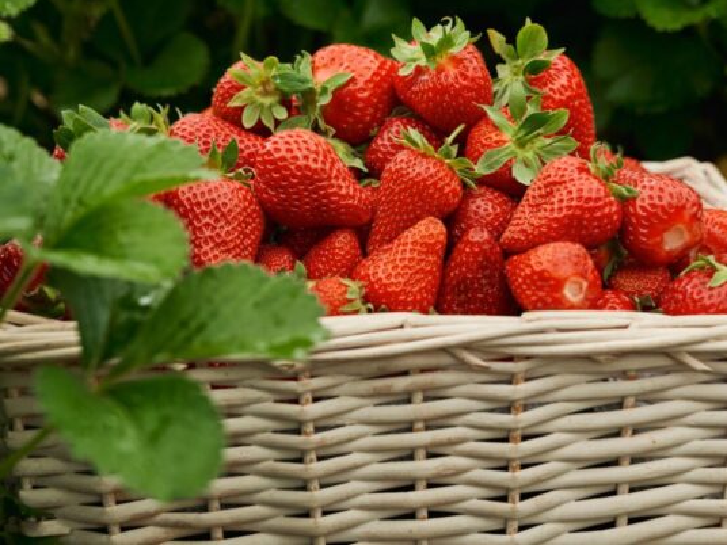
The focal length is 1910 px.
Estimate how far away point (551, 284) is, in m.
0.598
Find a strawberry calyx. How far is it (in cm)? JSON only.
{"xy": [526, 140], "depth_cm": 63.3}
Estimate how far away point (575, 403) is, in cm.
59.1
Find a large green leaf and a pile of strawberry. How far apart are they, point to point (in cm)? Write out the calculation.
Large green leaf: pixel (228, 319), depth ≈ 52.5 cm
Pile of strawberry: pixel (448, 187), depth ≈ 62.5 cm
Gap across the image ≈ 6.8 cm
Depth gap = 62.5 − 52.5 = 10.0 cm
Distance = √(gap across the image² + depth gap²) = √(6.8² + 10.0²) = 12.1 cm
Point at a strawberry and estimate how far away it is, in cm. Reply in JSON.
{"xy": [567, 206], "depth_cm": 60.7}
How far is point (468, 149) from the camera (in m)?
0.641
